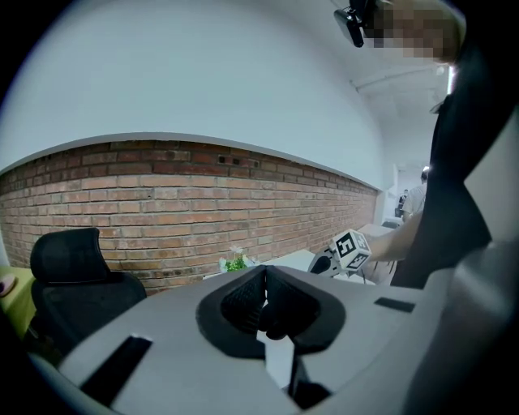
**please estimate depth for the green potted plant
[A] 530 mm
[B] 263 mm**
[A]

